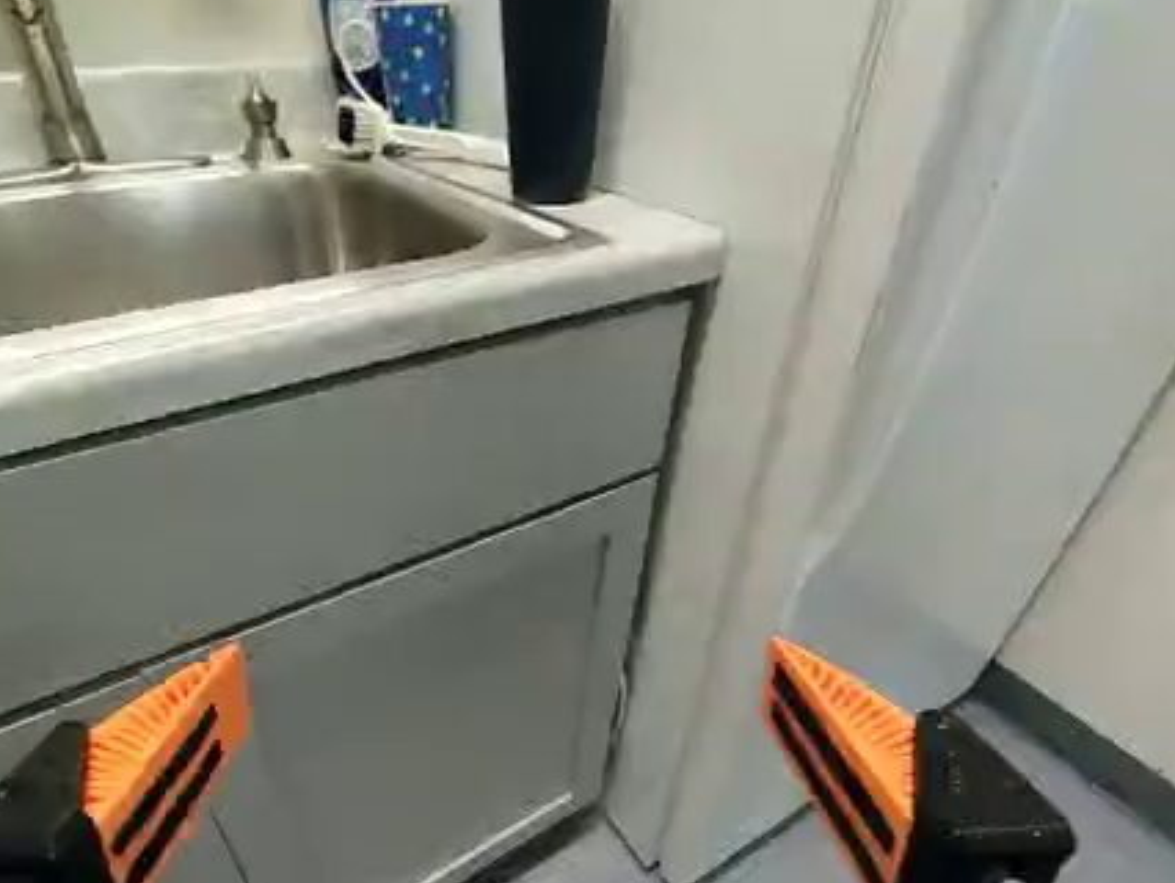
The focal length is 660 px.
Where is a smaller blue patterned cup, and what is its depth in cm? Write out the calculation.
Pixel: (409, 23)
Endpoints: (382, 62), (450, 62)
Apparent size = 450 - 382 = 68 px
Physical size ≈ 7.5 cm
Depth = focal length × physical size / apparent size = 660 × 7.5 / 68 = 72.8 cm
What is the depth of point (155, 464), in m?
0.361
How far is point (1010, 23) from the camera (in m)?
0.323
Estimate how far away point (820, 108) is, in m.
0.404
